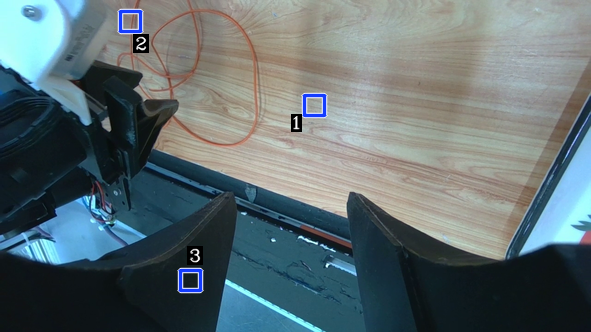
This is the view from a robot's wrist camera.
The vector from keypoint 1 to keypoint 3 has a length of 18 cm.
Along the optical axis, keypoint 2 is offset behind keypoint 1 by 6 cm.
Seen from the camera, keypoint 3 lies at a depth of 9 cm.
